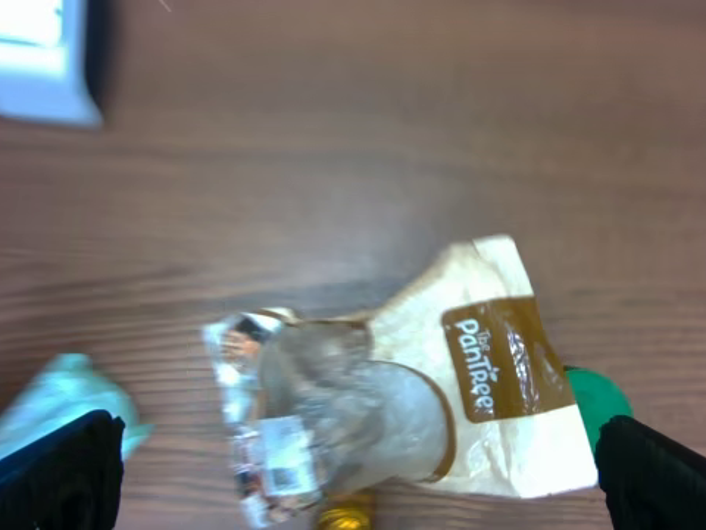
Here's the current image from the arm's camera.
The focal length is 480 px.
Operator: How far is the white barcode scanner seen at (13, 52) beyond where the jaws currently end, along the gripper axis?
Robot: Approximately 25.1 cm.
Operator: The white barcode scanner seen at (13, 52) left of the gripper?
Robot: yes
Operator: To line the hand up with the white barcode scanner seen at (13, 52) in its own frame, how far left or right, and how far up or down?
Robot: 22.6 cm left, 6.8 cm up.
